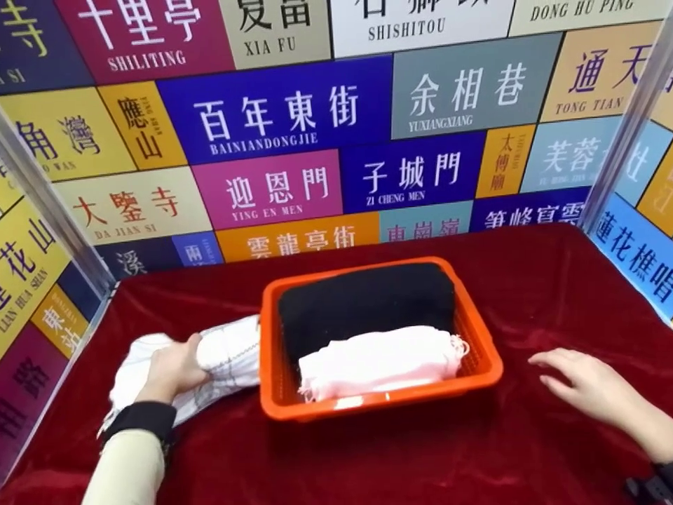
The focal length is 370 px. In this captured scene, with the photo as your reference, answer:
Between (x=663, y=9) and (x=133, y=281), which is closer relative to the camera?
(x=663, y=9)

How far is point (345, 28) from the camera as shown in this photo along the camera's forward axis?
61.2cm

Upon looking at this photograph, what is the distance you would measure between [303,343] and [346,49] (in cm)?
49.4

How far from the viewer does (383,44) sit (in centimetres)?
63.4

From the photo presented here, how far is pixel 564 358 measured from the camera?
468mm

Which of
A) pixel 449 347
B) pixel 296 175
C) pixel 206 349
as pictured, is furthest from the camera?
pixel 296 175

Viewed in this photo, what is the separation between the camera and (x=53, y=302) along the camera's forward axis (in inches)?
30.13

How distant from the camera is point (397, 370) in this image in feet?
1.650

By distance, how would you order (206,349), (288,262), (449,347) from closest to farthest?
(449,347) → (206,349) → (288,262)

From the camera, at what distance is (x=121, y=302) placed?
0.835 m

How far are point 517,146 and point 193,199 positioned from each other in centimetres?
71.4

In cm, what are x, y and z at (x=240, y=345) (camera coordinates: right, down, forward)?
(-15.7, 15.3, 60.5)

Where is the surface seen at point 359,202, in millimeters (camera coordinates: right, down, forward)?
(53, -115, 857)

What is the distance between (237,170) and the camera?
78.3 centimetres

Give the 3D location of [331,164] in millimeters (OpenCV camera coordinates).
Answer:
(-11, -187, 790)

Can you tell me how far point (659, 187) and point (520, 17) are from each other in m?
0.442

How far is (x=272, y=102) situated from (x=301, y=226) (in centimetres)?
29.5

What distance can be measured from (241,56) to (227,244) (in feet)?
1.404

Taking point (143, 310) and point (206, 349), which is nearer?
point (206, 349)

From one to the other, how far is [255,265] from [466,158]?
54.4 cm

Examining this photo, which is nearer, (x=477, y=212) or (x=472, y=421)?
(x=472, y=421)

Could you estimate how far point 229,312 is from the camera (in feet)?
2.576

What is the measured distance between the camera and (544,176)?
85.3 cm
